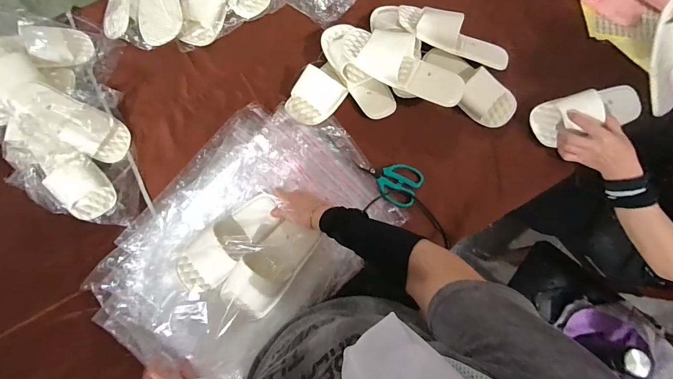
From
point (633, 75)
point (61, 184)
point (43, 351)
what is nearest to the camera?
point (43, 351)

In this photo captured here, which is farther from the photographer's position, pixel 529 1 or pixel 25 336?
pixel 529 1

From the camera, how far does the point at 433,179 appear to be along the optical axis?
702 mm

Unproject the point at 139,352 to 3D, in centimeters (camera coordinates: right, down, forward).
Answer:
(-35.3, 29.1, 58.4)

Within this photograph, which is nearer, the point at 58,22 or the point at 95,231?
the point at 95,231

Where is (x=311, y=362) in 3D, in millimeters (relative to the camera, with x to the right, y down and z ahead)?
(-24, 164, 310)

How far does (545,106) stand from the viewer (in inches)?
26.99

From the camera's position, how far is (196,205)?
63.3 centimetres

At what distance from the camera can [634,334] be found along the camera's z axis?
2.773 ft

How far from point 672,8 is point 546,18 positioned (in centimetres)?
22.3

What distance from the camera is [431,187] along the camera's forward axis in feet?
2.289

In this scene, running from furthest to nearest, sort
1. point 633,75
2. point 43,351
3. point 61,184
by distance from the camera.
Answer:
point 633,75 > point 61,184 > point 43,351

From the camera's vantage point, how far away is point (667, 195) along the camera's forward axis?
2.747 feet

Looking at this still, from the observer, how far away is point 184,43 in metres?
0.770

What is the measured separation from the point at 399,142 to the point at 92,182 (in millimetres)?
659

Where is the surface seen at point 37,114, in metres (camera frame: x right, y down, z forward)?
(-0.597, -0.150, 0.652)

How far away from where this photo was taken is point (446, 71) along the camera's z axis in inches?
27.38

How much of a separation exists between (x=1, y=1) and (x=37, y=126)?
39.84 inches

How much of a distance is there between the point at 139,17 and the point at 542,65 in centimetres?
95.2

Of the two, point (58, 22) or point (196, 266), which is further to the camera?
point (58, 22)

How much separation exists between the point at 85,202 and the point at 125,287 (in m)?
0.208

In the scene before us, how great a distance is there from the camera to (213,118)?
76.7cm

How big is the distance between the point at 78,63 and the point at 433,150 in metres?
0.859
